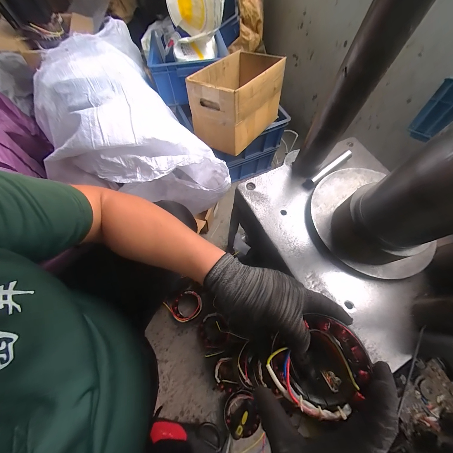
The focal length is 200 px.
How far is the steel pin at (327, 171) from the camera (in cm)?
50.5
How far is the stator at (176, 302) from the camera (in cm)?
75.1
